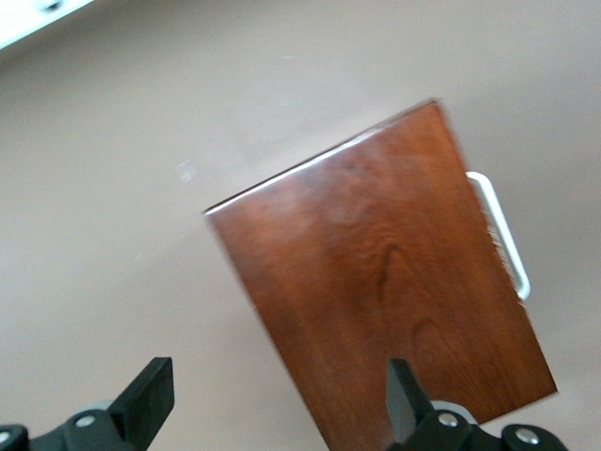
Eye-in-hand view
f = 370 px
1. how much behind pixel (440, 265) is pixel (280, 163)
Roughly 7.6 inches farther from the camera.
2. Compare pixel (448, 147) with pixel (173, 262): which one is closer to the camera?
Pixel (448, 147) is closer.
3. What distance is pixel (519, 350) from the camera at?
About 15.1 inches.
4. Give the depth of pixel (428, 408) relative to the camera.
About 4.5 inches from the camera.
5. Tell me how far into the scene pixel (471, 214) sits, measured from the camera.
Roughly 14.3 inches from the viewpoint.
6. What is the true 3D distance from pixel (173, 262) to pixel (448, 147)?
Looks like 17.6 inches.
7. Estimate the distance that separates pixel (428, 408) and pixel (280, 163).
I'd say 19.1 inches.
